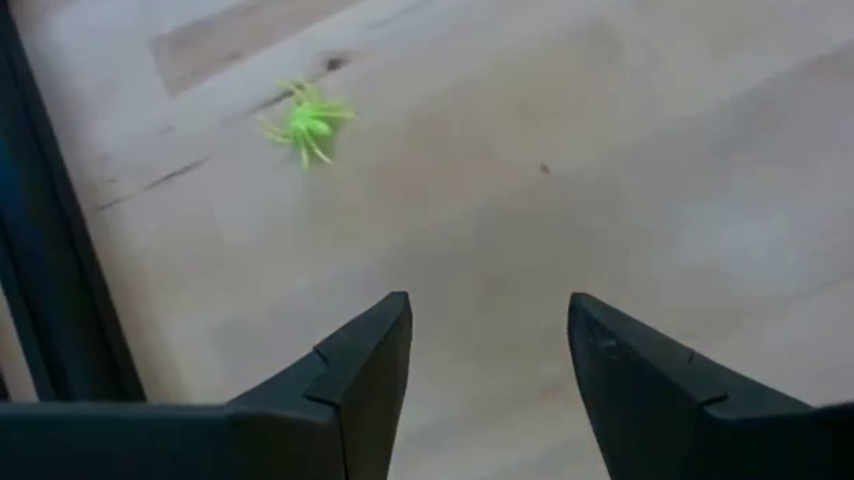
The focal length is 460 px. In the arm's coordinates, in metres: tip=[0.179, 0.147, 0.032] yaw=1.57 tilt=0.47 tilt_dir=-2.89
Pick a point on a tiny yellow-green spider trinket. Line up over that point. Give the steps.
Tiny yellow-green spider trinket: pixel (306, 121)
Spot straight below the gripper: (500, 308)
Offset right in the image: about -0.068 m
Offset up in the image: about 0.067 m
Image right, in the arm's axes = (cos(yaw), sin(yaw)) = (cos(1.57), sin(1.57)) = (0.001, 1.000)
Image up, in the arm's axes = (-sin(yaw), cos(yaw)) = (-1.000, 0.001)
Move = offset right * image right + offset up * image up = -0.068 * (0.001, 1.000) + 0.067 * (-1.000, 0.001) = (-0.067, -0.068) m
New position = tip + move = (0.179, 0.147) + (-0.067, -0.068) = (0.112, 0.079) m
Length of the move = sqrt((-0.067)^2 + (-0.068)^2) = 0.095 m
Lined up before moving (within 0.02 m)? 0.095 >= 0.02, so no
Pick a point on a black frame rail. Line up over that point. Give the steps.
Black frame rail: pixel (58, 262)
Spot straight below the gripper: (500, 308)
Offset right in the image: about -0.164 m
Offset up in the image: about 0.017 m
Image right, in the arm's axes = (cos(yaw), sin(yaw)) = (cos(1.57), sin(1.57)) = (0.001, 1.000)
Image up, in the arm's axes = (-sin(yaw), cos(yaw)) = (-1.000, 0.001)
Move = offset right * image right + offset up * image up = -0.164 * (0.001, 1.000) + 0.017 * (-1.000, 0.001) = (-0.017, -0.164) m
New position = tip + move = (0.179, 0.147) + (-0.017, -0.164) = (0.162, -0.017) m
Length of the move = sqrt((-0.017)^2 + (-0.164)^2) = 0.165 m
Lined up before moving (within 0.02 m)? 0.165 >= 0.02, so no
